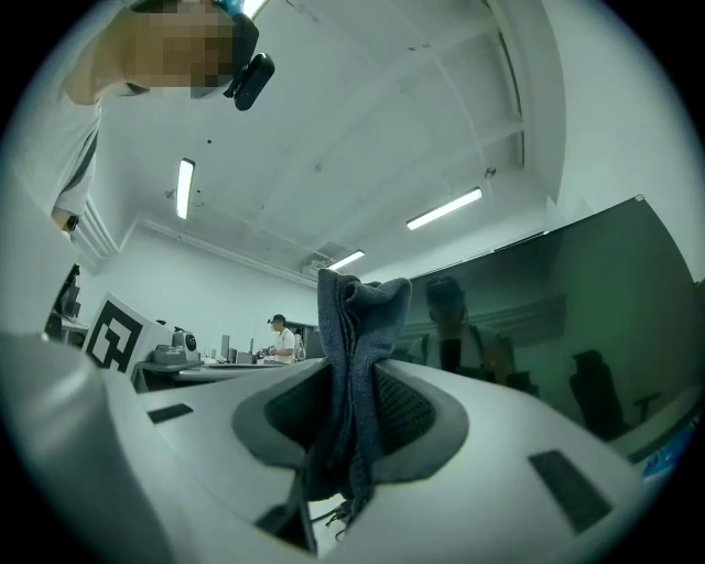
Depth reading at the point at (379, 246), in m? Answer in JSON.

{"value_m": 3.88}

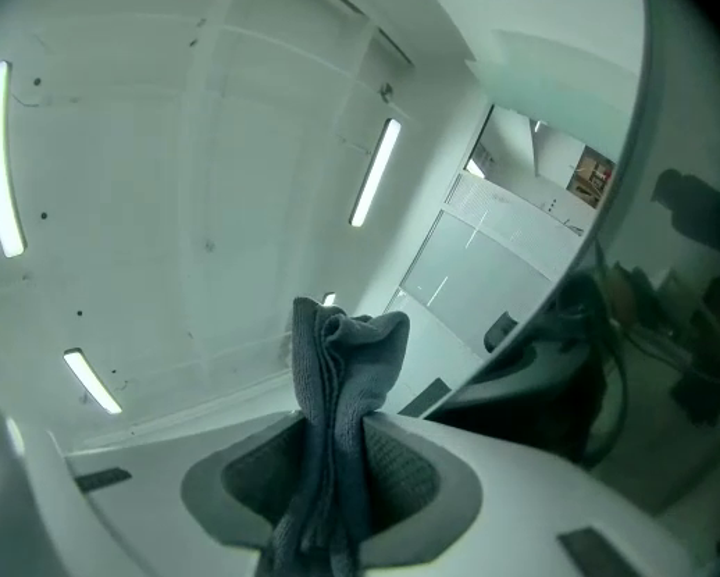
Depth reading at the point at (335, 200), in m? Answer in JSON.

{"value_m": 2.98}

